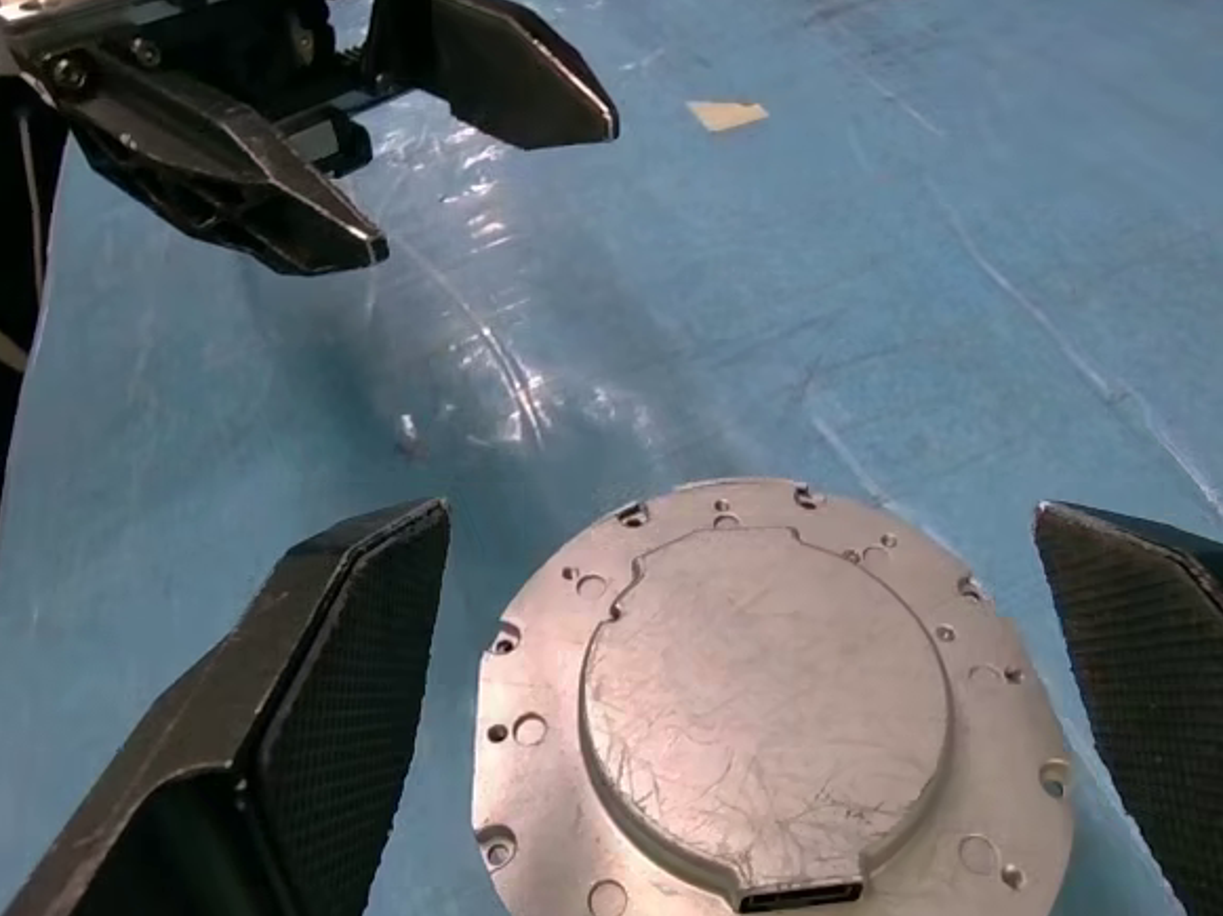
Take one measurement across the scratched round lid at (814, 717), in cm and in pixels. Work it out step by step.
Real span ≈ 8.1 cm
Edges: (478, 717), (1053, 717)
Span in pixels = 1053 − 478 = 575 px
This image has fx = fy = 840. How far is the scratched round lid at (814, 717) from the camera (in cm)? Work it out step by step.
Distance = focal length × real span / span in pixels = 840 × 8.1 / 575 = 11.8 cm
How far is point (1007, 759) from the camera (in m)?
0.110
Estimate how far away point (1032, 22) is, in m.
0.342
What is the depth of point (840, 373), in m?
0.237
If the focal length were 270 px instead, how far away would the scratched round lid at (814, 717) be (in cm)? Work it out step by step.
Distance = focal length × real span / span in pixels = 270 × 8.1 / 575 = 3.8 cm
